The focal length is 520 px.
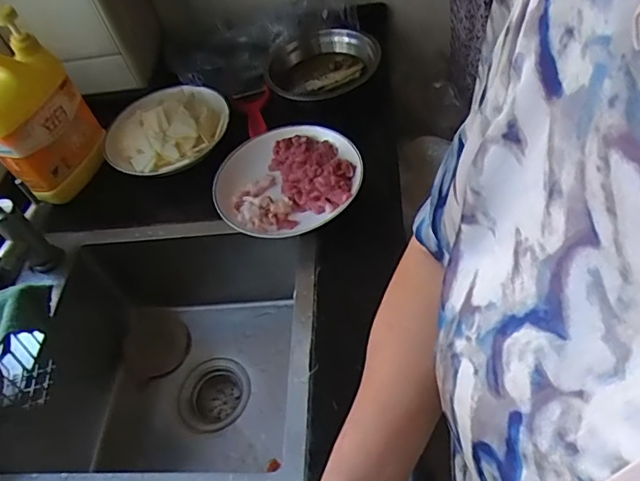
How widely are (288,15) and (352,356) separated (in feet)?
1.96

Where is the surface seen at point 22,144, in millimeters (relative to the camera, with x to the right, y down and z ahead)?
(-412, -132, 716)

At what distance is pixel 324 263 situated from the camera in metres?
0.62

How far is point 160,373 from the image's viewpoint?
30.31 inches

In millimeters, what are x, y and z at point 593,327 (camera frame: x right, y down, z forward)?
(124, 40, 234)

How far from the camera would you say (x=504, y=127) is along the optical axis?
0.865ft

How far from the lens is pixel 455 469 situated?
18.85 inches

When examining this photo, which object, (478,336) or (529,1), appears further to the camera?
(478,336)

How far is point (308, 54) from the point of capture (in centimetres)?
88.4

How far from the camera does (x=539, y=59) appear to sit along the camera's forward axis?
24.3 cm

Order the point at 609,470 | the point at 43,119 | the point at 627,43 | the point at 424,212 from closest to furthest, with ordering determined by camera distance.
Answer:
the point at 627,43 < the point at 609,470 < the point at 424,212 < the point at 43,119

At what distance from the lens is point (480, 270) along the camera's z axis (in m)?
0.30

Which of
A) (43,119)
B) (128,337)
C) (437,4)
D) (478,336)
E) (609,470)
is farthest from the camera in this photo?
(437,4)

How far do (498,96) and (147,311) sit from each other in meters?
0.70

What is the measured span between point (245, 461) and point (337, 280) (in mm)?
280

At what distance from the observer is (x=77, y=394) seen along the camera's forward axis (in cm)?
75.2

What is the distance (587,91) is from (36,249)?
697 mm

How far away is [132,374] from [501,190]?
655 mm

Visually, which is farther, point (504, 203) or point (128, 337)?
point (128, 337)

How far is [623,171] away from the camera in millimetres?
210

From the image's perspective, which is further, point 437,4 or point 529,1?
point 437,4

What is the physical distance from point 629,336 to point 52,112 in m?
0.76

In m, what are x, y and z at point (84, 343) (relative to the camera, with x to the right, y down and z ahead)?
(-0.346, 0.151, 0.760)
